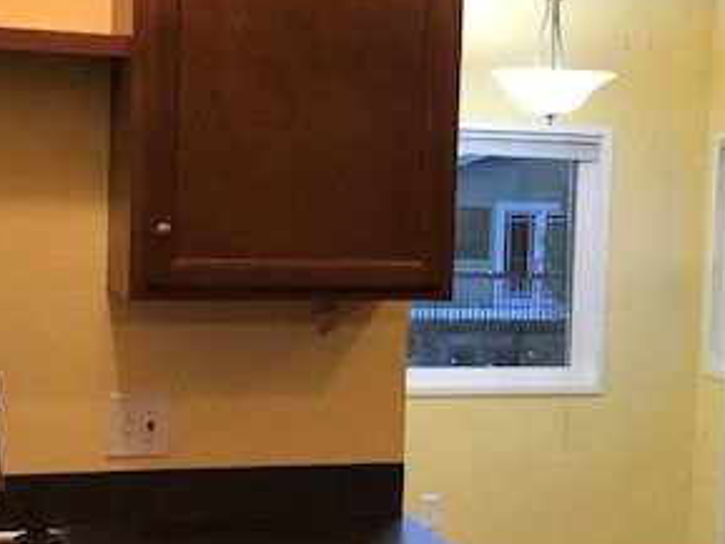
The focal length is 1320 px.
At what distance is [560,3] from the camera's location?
5.14m

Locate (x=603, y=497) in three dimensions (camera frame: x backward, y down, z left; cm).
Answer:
(-545, 92, -97)

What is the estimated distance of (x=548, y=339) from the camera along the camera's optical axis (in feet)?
17.9

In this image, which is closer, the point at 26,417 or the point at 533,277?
the point at 26,417

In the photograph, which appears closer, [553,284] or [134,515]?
[134,515]

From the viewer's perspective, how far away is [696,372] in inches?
218

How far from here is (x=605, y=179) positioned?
17.6ft

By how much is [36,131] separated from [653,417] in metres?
3.62

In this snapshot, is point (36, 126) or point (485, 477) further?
point (485, 477)

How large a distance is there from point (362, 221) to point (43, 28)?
0.71 metres

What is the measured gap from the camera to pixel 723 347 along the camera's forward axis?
550 cm

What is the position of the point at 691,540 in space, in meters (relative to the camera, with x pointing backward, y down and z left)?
(-5.59, 1.11, -1.36)

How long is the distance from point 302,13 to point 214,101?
0.22 m

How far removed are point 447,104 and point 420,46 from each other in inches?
4.6

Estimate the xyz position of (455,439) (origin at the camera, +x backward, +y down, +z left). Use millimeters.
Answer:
(-5225, 659, -361)

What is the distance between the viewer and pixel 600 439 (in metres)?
5.43

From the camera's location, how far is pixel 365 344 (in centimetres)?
272

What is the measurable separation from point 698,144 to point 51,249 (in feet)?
11.8

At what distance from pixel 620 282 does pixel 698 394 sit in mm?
585

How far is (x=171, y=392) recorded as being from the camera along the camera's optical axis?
2594mm

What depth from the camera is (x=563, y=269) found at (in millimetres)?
5481
